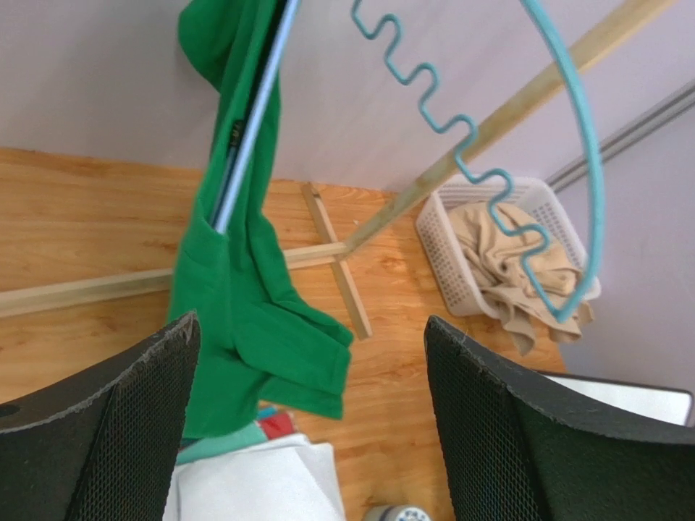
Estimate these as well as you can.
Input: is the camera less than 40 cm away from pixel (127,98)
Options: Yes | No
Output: No
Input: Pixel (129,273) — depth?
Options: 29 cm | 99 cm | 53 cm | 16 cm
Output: 53 cm
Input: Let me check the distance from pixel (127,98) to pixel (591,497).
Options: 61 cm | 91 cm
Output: 61 cm
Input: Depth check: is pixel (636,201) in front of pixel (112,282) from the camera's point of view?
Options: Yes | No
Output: No
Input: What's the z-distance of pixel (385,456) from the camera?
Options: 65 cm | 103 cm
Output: 65 cm
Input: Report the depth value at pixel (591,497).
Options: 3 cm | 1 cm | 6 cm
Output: 6 cm
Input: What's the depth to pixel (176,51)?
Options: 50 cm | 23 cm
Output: 50 cm
